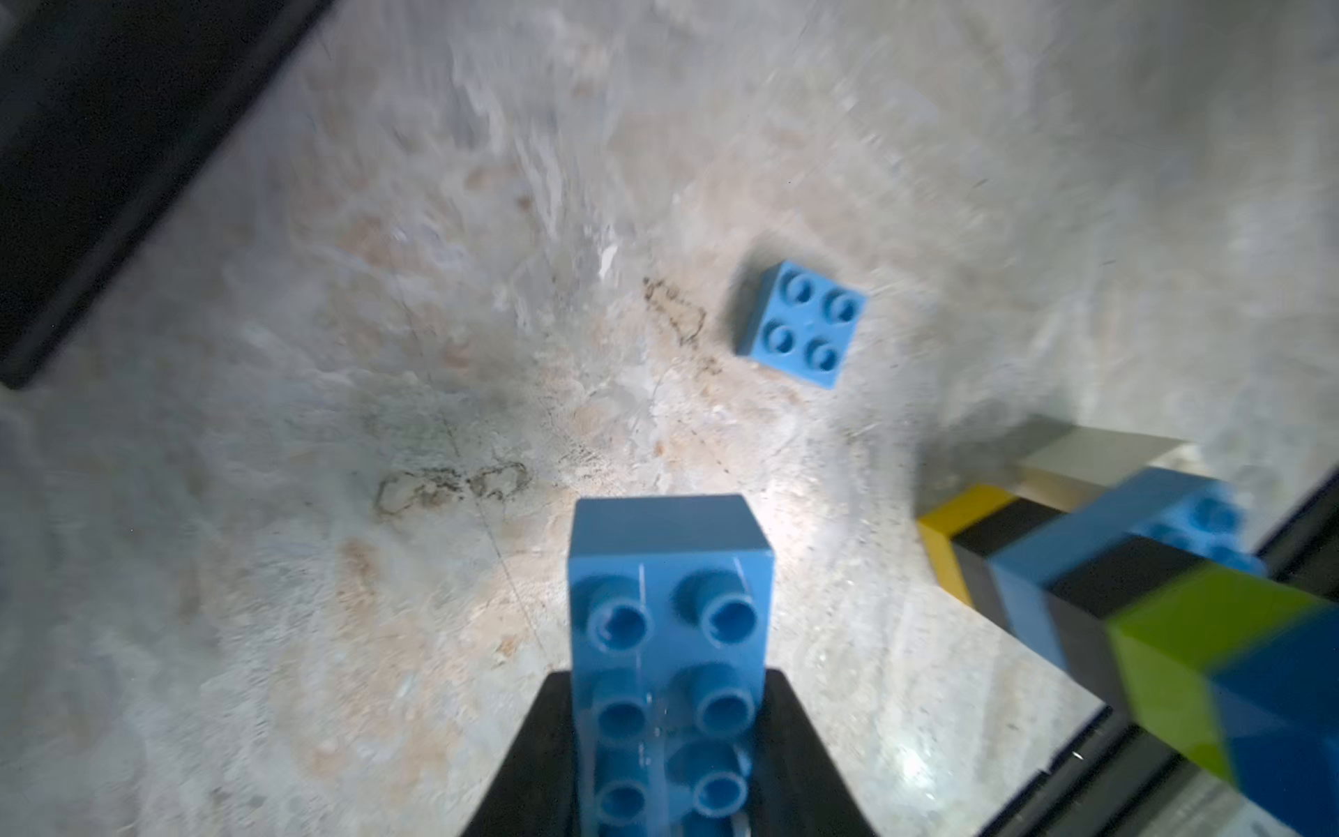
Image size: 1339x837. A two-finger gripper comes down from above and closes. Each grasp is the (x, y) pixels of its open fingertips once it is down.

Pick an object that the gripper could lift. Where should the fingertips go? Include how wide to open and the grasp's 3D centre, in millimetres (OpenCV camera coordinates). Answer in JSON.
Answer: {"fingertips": [[723, 299], [858, 356]], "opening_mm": 54, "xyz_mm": [47, -33, 170]}

